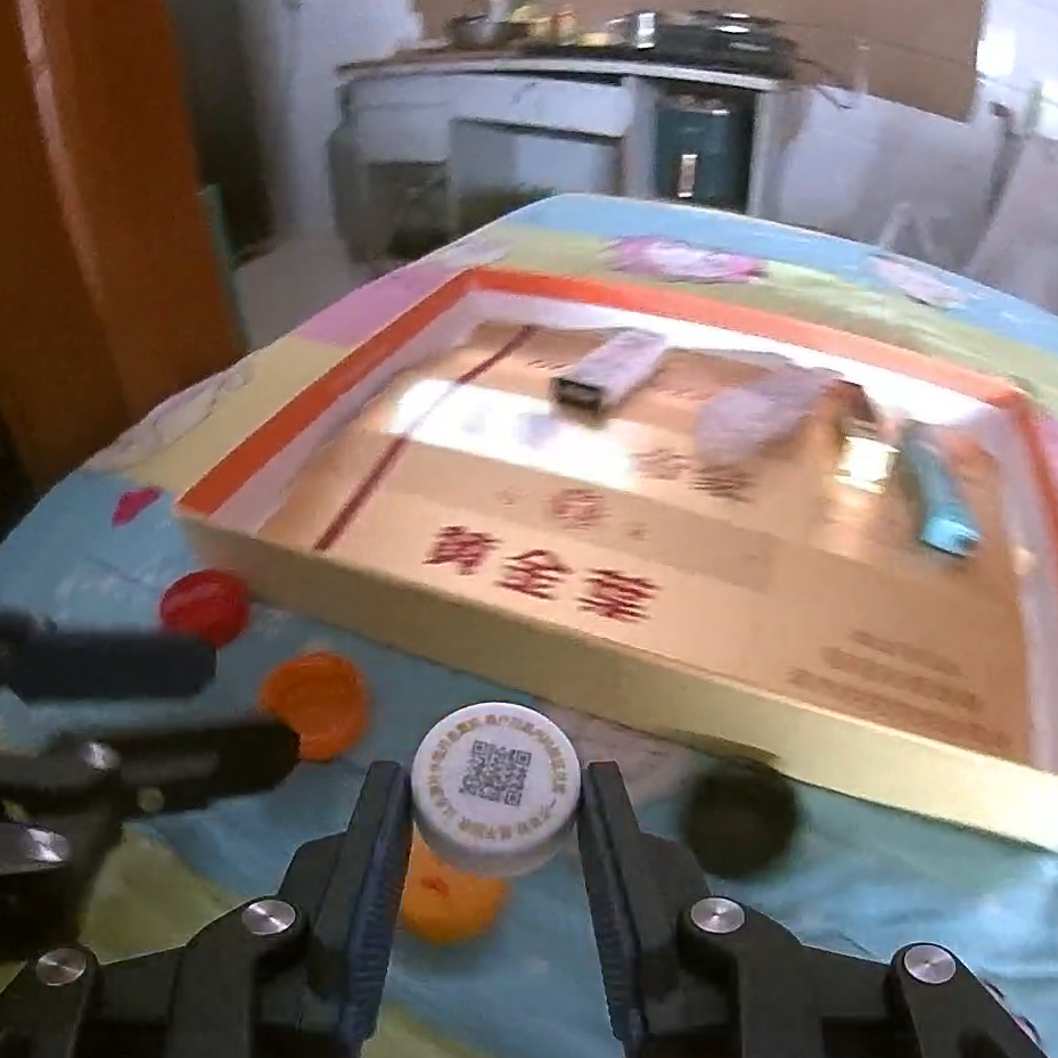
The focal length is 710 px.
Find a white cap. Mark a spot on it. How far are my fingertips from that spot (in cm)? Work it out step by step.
Where the fingertips would meet: at (506, 794), depth ≈ 12.9 cm
White cap: at (497, 778), depth ≈ 11.6 cm
Forward = object depth - fingertip depth = 11.6 - 12.9 = -1.3 cm
Right of the fingertips ≈ -0.2 cm
Down from the fingertips ≈ -0.6 cm
Total distance = sqrt(forward^2 + right^2 + down^2) = sqrt((-1.3)^2 + (-0.2)^2 + (-0.6)^2) = 1.4 cm
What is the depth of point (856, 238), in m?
1.618
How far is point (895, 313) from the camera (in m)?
0.394
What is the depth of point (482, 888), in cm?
14.9
